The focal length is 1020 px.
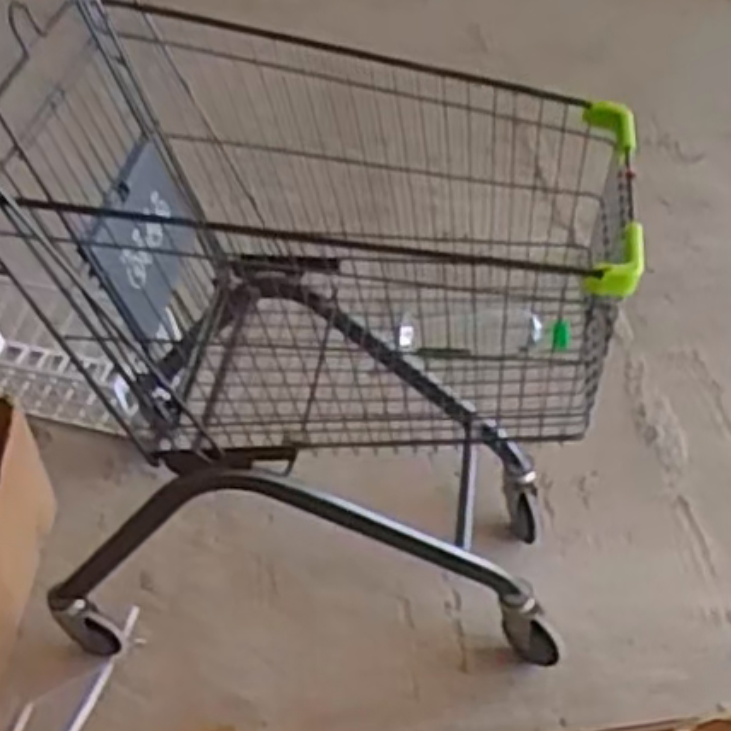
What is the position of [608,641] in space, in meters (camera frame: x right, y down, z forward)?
(0.348, 0.396, 1.497)

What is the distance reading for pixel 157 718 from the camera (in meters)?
1.472

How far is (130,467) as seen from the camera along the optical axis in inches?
70.23

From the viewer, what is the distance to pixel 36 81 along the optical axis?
1.125m

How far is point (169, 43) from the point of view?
4.220 ft

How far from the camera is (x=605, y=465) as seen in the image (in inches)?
67.84

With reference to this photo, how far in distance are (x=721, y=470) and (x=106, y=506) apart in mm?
1037

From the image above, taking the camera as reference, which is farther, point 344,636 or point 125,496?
point 125,496

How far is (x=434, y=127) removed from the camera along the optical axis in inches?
49.33

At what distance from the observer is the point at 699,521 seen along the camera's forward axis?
1.666 meters

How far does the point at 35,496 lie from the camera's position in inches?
64.91

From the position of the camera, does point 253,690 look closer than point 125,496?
Yes

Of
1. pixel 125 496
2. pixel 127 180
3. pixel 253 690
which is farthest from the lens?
pixel 125 496

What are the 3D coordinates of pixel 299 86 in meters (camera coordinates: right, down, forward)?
(-0.082, -0.349, 1.265)

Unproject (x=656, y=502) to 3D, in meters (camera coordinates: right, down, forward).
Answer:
(0.468, 0.221, 1.681)

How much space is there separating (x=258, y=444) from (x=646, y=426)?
830 mm

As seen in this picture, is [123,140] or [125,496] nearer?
[123,140]

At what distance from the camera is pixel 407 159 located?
4.306ft

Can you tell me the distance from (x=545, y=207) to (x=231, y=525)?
2.538 ft

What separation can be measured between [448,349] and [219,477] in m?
0.321

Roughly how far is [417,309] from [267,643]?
0.566 m

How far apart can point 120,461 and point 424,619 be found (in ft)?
2.044

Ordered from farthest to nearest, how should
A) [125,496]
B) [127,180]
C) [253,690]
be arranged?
[125,496], [253,690], [127,180]
